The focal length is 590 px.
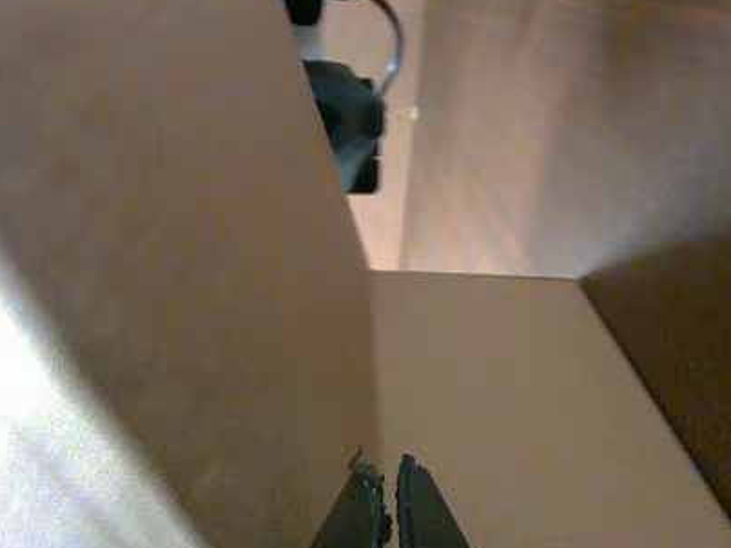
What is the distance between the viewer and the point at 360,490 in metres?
0.080

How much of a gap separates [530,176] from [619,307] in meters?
0.130

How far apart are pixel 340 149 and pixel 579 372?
138mm

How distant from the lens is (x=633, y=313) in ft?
0.709

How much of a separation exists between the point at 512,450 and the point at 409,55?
75.3 cm

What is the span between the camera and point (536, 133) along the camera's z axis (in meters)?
0.328

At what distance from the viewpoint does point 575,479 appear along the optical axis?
15.3 centimetres

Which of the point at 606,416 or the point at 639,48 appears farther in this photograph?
the point at 639,48

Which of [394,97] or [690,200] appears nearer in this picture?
[690,200]

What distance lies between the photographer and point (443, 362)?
191mm

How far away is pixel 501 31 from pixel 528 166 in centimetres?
12.3

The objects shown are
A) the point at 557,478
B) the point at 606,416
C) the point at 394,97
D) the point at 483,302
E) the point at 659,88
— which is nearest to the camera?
the point at 557,478

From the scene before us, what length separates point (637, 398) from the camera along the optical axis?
0.643ft

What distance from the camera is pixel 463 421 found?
16.6 centimetres

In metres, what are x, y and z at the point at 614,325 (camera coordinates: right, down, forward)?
(0.100, 0.021, 0.232)

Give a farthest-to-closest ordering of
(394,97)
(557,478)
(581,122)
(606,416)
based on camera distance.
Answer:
1. (394,97)
2. (581,122)
3. (606,416)
4. (557,478)

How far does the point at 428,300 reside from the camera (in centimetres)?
23.0

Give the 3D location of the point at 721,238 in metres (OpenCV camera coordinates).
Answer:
(0.105, -0.010, 0.168)

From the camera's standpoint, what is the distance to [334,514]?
7.4cm

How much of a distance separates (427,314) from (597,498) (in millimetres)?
89

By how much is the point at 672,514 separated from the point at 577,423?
34 millimetres

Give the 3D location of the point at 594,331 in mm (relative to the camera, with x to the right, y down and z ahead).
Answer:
(91, 23, 231)

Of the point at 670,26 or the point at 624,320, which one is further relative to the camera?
the point at 624,320
